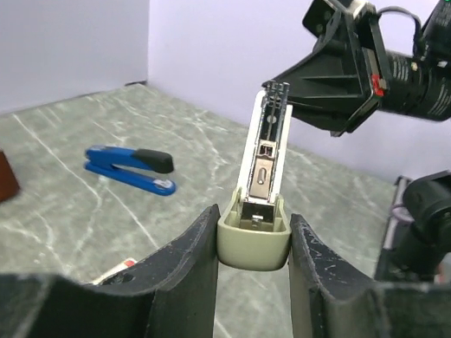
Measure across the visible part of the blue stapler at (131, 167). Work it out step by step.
Actual size ≈ 5.9 cm
Edge pixels: (127, 184), (136, 149)
Apparent size = √((136 - 127)² + (184 - 149)²) = 36 px
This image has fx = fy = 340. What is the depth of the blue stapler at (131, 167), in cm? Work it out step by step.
Depth = focal length × actual size / apparent size = 340 × 5.9 / 36 = 55.7 cm
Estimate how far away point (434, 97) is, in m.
0.322
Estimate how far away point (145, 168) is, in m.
0.518
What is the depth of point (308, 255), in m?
0.096
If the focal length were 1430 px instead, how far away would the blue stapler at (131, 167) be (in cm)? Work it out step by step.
Depth = focal length × actual size / apparent size = 1430 × 5.9 / 36 = 234.4 cm
